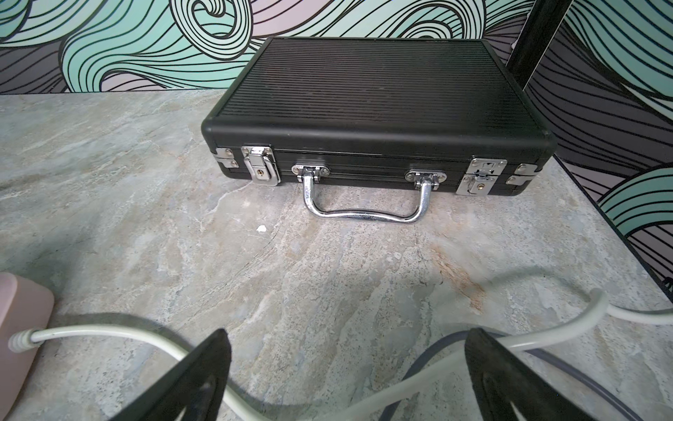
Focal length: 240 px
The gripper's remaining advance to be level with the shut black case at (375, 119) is 15.9 centimetres.
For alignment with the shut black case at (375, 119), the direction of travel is right.
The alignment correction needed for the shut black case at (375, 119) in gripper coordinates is 2.7 centimetres right and 5.9 centimetres up.
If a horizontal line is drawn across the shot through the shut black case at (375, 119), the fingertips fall below it.
